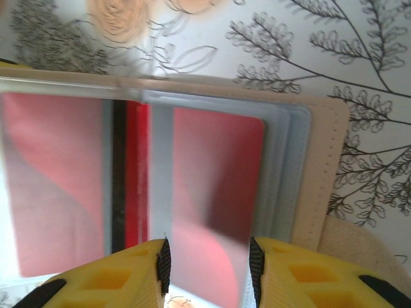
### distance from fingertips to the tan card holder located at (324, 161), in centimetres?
5.3

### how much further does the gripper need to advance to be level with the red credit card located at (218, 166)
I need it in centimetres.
1.5

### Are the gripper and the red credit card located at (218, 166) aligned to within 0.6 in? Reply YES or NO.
NO.

